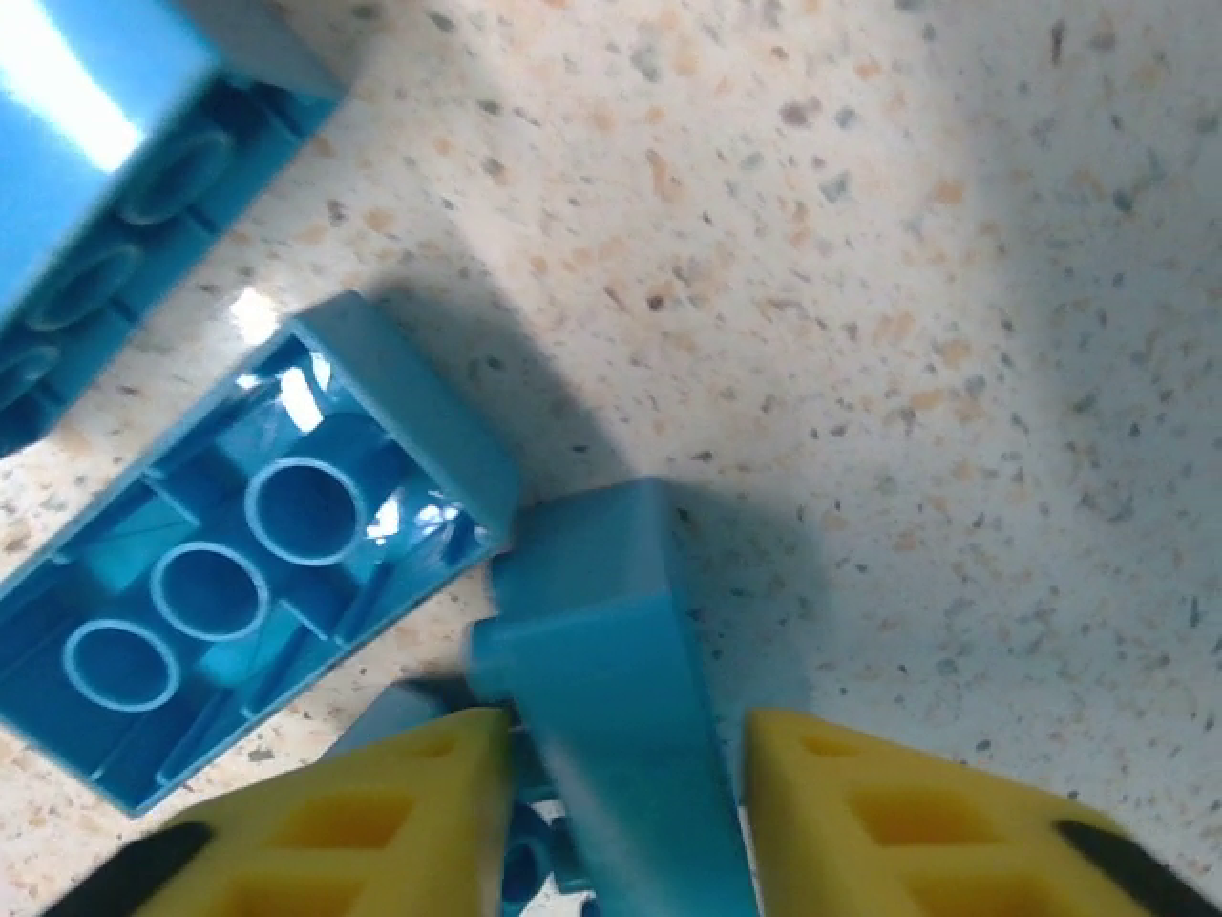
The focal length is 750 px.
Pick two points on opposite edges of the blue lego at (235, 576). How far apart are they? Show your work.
True size ≈ 6.7 cm
Edge pixels: (44, 749), (445, 387)
Size in pixels = √((445 − 44)² + (749 − 387)²) = 540 px
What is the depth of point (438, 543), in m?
0.093
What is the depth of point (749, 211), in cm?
9.1
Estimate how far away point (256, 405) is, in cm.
9.2
